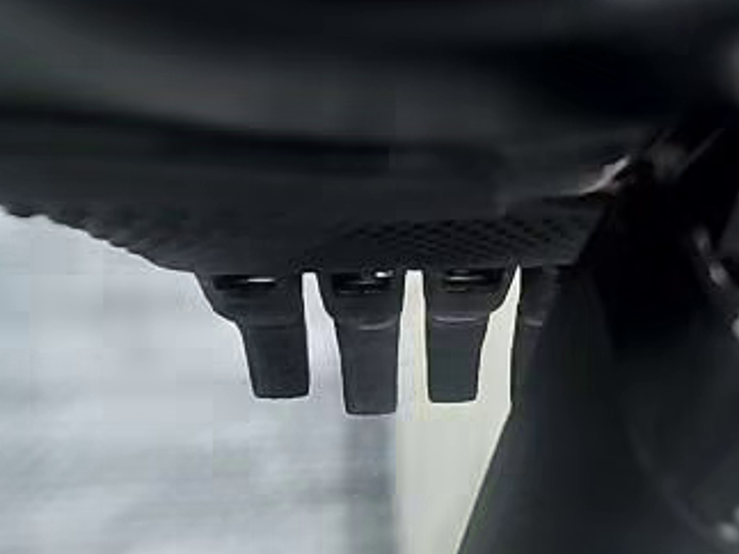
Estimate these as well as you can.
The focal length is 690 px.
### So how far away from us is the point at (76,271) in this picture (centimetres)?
61.1 cm

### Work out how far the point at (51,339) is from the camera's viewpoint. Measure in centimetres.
59.1 cm

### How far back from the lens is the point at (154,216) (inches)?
3.0 in

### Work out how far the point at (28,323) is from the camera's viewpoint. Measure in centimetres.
59.2 cm

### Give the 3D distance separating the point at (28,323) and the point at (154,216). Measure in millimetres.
577 mm

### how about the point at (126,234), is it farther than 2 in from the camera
yes

